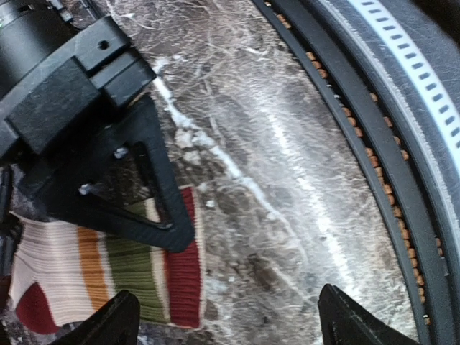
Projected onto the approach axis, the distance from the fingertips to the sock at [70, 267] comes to 38 millimetres.
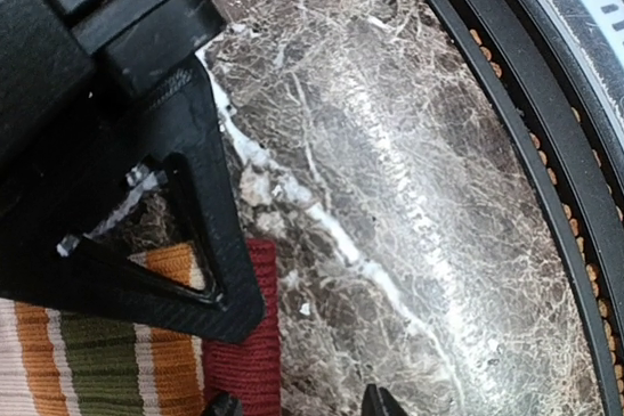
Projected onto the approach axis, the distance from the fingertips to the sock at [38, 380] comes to 17 millimetres.
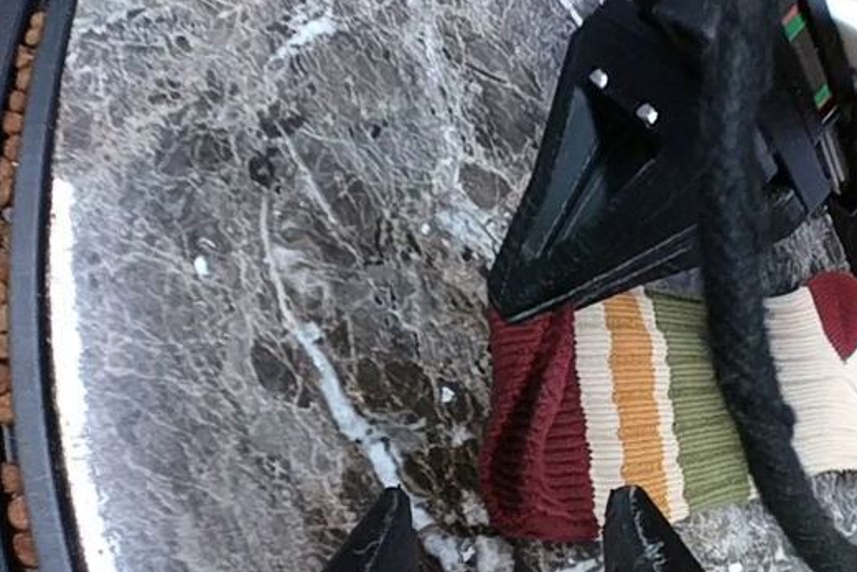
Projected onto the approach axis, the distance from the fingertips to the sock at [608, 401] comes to 58 millimetres.
